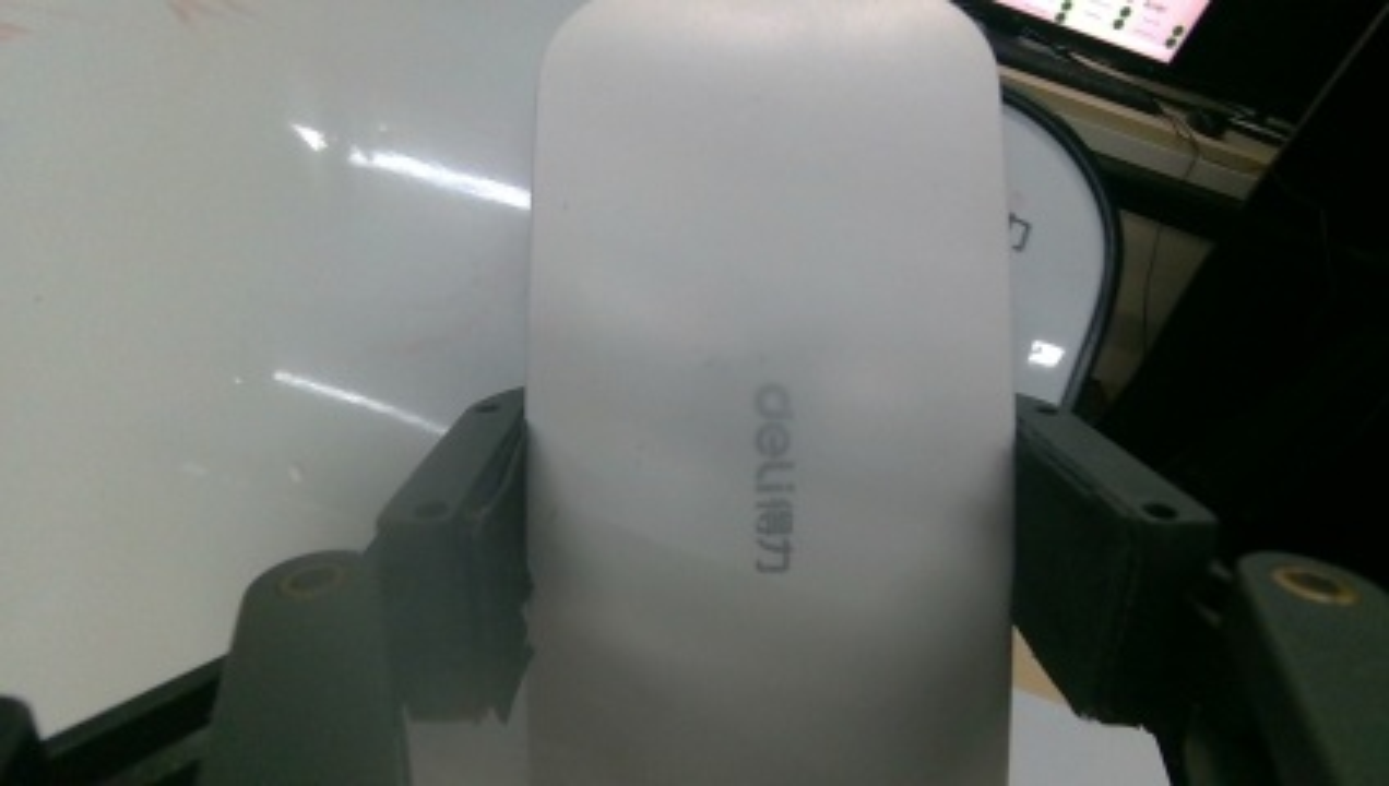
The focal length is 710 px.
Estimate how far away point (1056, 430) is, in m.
0.085
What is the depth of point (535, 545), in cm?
8.6
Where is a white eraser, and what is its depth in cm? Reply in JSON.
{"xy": [768, 384], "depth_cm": 8.5}
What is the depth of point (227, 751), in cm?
4.7
